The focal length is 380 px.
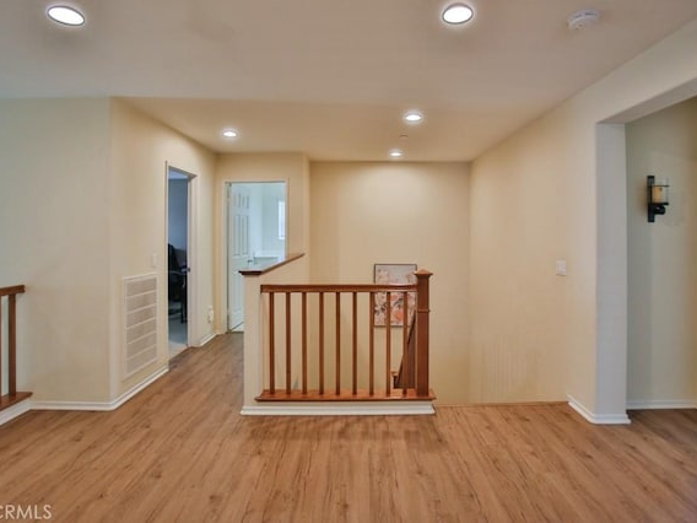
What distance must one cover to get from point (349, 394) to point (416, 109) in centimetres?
242

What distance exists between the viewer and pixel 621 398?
2746 millimetres

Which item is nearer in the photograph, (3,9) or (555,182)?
(3,9)

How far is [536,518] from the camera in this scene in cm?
183

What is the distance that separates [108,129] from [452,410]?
3417 mm

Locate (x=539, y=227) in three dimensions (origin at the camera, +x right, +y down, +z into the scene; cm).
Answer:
(180, -32, 362)

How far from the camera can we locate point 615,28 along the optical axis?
80.6 inches

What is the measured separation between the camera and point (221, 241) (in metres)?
5.19

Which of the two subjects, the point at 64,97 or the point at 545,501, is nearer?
the point at 545,501

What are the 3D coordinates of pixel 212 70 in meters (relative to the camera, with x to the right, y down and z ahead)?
(-0.90, -1.26, 2.55)

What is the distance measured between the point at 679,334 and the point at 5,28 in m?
4.82

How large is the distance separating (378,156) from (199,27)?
3.46m

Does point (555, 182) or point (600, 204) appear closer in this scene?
point (600, 204)

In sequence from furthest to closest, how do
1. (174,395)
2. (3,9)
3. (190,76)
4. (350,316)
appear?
(350,316) > (174,395) > (190,76) > (3,9)

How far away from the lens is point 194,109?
3322 millimetres

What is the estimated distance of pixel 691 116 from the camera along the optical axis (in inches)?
115

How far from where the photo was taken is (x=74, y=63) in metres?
2.43

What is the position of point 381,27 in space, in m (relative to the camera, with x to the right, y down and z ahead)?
(0.17, -1.24, 2.03)

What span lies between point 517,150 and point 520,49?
1978mm

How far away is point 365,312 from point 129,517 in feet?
14.2

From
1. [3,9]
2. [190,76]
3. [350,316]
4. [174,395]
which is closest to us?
[3,9]

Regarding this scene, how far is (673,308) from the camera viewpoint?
2945 mm

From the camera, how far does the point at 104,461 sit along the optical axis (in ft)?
7.56
